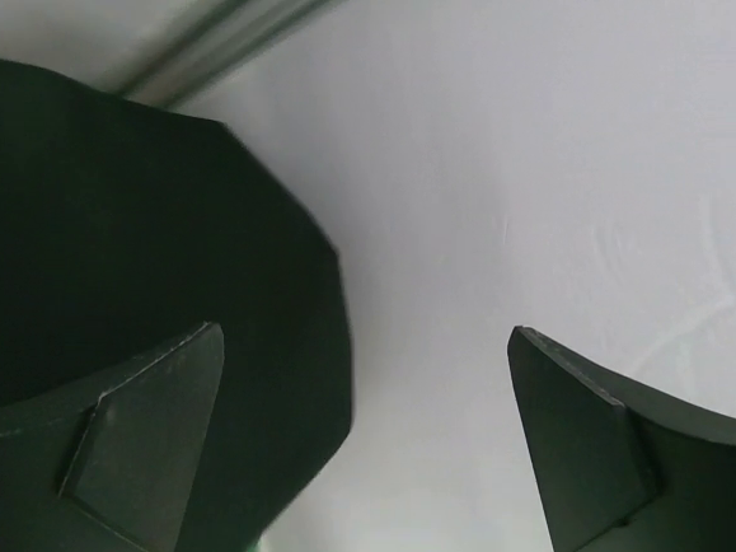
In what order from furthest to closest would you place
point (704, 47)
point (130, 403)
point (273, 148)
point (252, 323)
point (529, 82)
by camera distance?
1. point (273, 148)
2. point (252, 323)
3. point (529, 82)
4. point (704, 47)
5. point (130, 403)

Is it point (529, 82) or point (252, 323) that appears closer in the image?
point (529, 82)

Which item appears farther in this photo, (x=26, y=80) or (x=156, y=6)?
(x=156, y=6)

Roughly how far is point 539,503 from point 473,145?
0.160 metres

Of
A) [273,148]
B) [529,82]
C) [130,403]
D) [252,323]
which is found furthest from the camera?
[273,148]

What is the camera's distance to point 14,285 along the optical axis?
0.494 feet

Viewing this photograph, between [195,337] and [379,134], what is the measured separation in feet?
0.445

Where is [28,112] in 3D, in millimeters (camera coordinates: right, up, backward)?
(-114, 55, -166)

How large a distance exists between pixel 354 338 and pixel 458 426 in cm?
6.8

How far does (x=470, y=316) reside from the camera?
8.60 inches

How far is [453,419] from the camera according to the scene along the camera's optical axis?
23.7 centimetres

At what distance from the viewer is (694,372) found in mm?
175

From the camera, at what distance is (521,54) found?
186mm

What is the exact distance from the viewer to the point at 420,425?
0.250 m

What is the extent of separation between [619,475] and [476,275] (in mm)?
134

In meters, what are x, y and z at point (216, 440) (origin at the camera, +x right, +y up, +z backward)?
(-0.057, -0.063, -0.189)

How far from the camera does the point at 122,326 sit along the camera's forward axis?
175 mm

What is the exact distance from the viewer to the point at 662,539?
7.2cm

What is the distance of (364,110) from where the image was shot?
22.8 cm

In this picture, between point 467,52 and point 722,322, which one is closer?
point 722,322

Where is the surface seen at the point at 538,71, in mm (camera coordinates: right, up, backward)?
(64, 76, -184)

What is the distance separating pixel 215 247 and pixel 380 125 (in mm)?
91

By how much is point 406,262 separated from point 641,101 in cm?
11.2
